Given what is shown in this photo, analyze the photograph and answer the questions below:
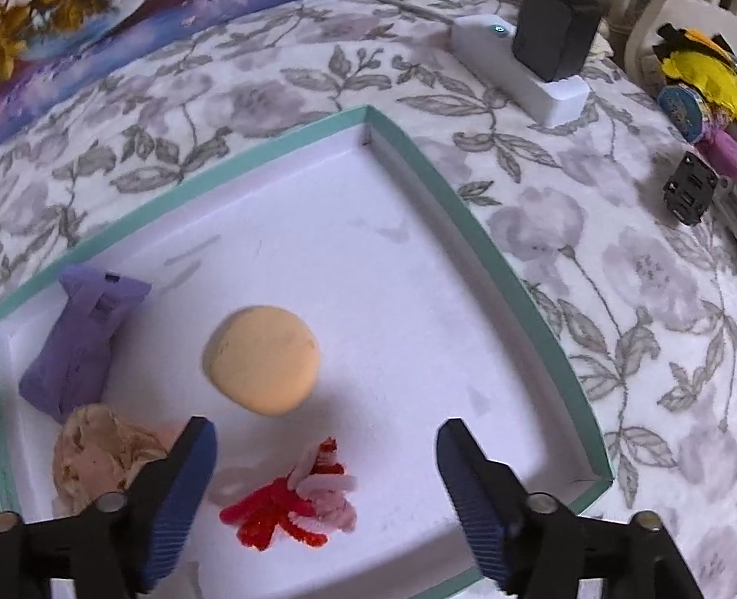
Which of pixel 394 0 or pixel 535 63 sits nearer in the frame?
pixel 535 63

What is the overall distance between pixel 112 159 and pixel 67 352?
172 mm

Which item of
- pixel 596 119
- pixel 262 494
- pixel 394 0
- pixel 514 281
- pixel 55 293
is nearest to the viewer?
pixel 262 494

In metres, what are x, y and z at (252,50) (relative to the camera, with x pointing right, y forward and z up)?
(-0.096, 0.296, 0.225)

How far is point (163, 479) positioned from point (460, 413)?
136 mm

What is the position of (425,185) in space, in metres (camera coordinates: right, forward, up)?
(0.032, 0.208, 0.061)

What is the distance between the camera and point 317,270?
206 mm

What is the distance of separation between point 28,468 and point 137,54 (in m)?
0.40

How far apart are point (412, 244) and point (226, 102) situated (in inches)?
7.34

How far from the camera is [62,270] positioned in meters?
0.18

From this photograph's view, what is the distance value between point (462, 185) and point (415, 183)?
33 mm

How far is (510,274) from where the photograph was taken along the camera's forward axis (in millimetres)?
174

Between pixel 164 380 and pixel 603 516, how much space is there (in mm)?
239

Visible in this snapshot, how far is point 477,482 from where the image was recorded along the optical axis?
83 millimetres

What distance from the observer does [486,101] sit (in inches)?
10.18

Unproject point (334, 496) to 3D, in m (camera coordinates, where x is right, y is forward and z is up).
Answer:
(-0.012, 0.143, -0.077)

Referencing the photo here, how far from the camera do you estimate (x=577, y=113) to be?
9.74 inches

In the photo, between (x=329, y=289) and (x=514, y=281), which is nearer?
(x=514, y=281)

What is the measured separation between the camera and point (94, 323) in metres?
0.17

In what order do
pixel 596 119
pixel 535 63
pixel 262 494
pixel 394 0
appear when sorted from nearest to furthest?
pixel 262 494 < pixel 535 63 < pixel 596 119 < pixel 394 0

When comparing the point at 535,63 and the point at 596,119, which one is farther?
the point at 596,119

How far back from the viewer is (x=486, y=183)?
229mm

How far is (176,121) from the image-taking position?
26.3cm
